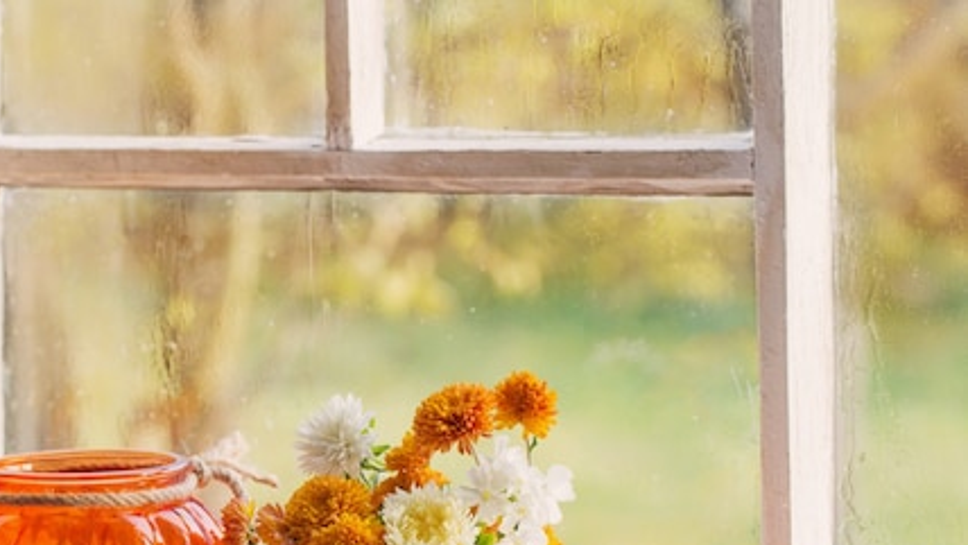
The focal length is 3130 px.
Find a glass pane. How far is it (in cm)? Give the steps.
Pixel: (408, 335)
Edge pixels: (14, 267), (754, 417)
Size in pixels = √((754 - 14)² + (417 - 267)²) = 755 px
Physical size ≈ 38.7 cm
Depth = focal length × physical size / size in pixels = 3130 × 38.7 / 755 = 160.4 cm
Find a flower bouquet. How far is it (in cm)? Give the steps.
Pixel: (419, 503)
Edge pixels: (234, 543), (564, 466)
Size in pixels = √((564 - 234)² + (543 - 466)²) = 339 px
Physical size ≈ 16.0 cm
Depth = focal length × physical size / size in pixels = 3130 × 16.0 / 339 = 147.7 cm
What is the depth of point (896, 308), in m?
1.503
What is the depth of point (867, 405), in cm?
151.9
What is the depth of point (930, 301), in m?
1.495
